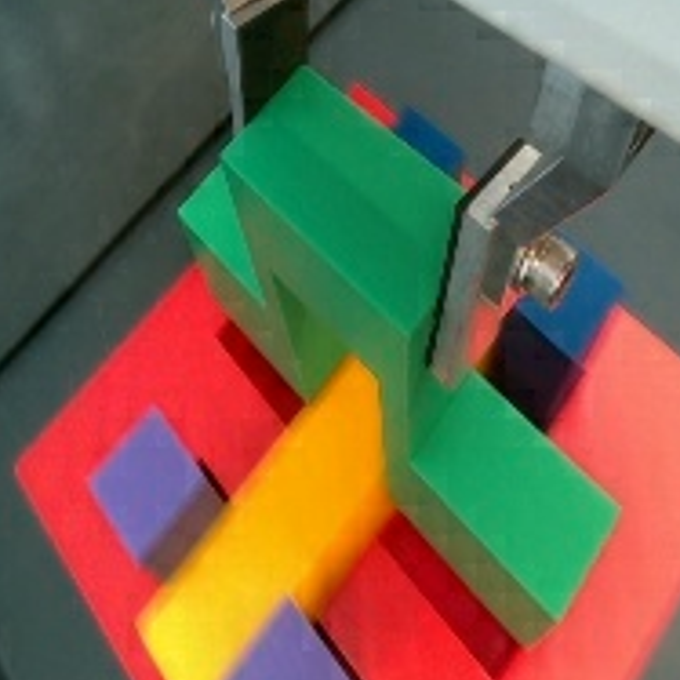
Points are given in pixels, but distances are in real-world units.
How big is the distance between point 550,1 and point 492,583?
0.150 meters

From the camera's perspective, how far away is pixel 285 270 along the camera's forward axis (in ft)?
0.542

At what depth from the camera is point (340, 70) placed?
402mm

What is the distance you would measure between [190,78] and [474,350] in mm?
297

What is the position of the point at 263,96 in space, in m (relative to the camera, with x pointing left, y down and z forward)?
(0.021, -0.051, 0.160)

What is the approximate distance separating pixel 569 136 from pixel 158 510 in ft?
0.481

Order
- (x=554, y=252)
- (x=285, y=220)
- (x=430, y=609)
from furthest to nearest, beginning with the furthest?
(x=430, y=609), (x=285, y=220), (x=554, y=252)

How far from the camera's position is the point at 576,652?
20.8 centimetres

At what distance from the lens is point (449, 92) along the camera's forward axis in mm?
385

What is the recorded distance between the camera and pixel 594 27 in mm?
62

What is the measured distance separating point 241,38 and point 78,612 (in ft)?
0.782

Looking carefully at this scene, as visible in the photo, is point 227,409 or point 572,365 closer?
point 572,365

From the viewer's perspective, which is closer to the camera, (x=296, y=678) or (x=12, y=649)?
(x=296, y=678)

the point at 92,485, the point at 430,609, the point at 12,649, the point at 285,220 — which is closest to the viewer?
the point at 285,220

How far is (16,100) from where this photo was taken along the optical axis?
12.77 inches

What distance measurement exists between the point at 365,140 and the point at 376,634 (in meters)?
0.140

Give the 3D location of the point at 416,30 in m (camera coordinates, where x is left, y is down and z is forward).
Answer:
(-0.054, -0.164, 0.409)

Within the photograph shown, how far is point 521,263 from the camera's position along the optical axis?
116mm

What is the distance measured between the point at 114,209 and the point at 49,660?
0.656 ft

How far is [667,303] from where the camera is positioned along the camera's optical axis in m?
0.314

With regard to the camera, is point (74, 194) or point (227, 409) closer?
point (227, 409)

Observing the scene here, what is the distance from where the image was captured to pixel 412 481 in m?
0.187

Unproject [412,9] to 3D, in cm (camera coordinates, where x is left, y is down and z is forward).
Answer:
(-5.2, -17.9, 41.8)
